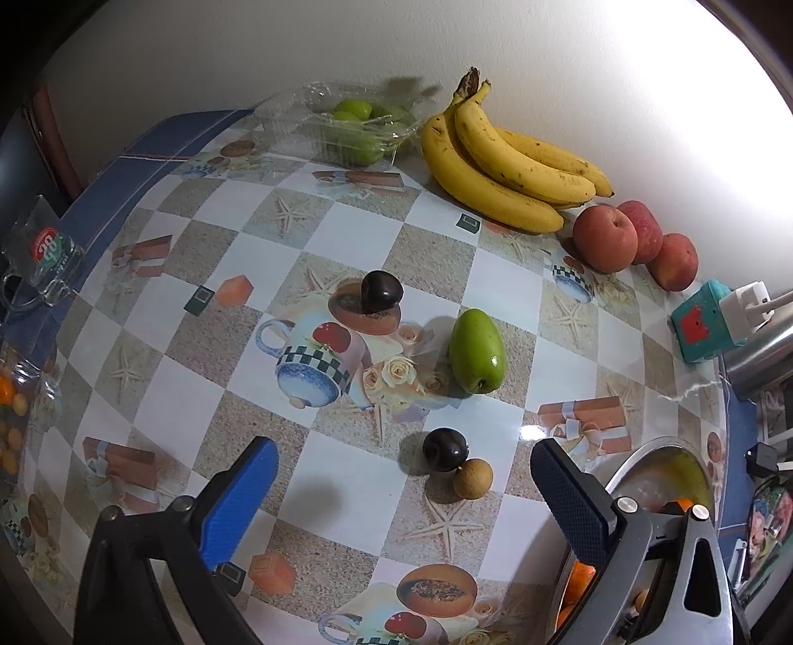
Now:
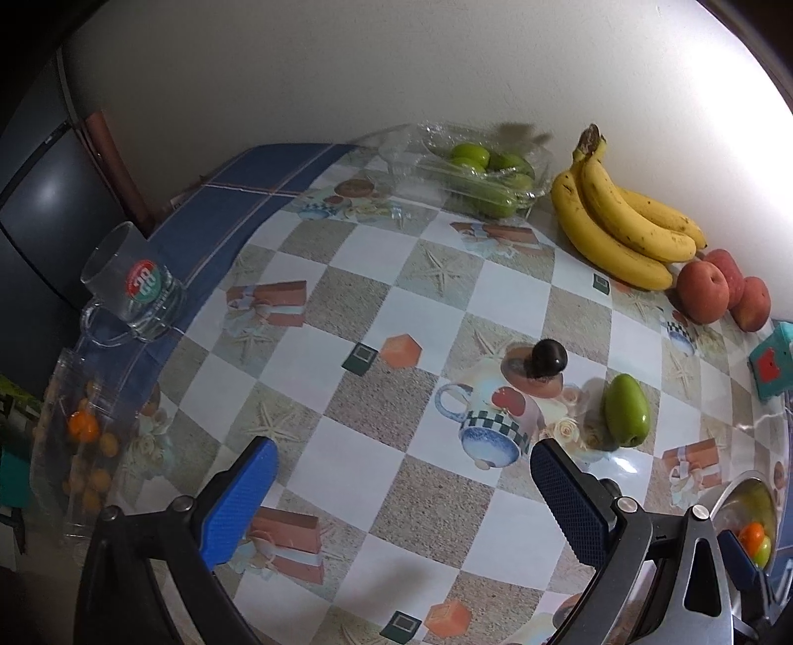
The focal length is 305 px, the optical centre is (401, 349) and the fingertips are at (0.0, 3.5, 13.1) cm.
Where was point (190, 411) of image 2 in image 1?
[75, 362]
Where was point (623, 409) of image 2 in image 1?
[464, 347]
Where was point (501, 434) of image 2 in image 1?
[319, 371]
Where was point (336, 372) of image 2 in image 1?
[179, 314]
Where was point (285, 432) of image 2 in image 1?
[135, 373]
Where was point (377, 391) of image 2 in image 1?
[208, 329]
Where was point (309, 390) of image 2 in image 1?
[156, 333]
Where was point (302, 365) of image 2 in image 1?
[154, 310]
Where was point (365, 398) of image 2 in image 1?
[197, 336]
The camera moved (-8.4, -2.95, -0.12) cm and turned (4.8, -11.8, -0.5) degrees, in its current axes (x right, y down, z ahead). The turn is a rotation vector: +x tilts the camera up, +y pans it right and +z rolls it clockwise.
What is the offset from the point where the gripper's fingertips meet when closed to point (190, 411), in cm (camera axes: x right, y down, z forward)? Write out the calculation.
In image 1: (75, 362)
Lens distortion: too large to triangulate
Estimated depth ≈ 21.9 cm
Right of the camera ≈ -18.7 cm
Down from the camera ≈ 5.5 cm
From the fingertips = (right, down, depth) − fingertips = (-18.7, 5.5, 21.9) − (0.0, 3.5, 13.1) = (-18.7, 2.0, 8.8) cm
Between the fingers? no
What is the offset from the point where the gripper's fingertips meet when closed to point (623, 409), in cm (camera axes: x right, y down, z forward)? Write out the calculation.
In image 1: (464, 347)
Lens distortion: too large to triangulate
Estimated depth ≈ 17.4 cm
Right of the camera ≈ 16.0 cm
Down from the camera ≈ 4.3 cm
From the fingertips = (right, down, depth) − fingertips = (16.0, 4.3, 17.4) − (0.0, 3.5, 13.1) = (16.0, 0.8, 4.3) cm
Between the fingers? no
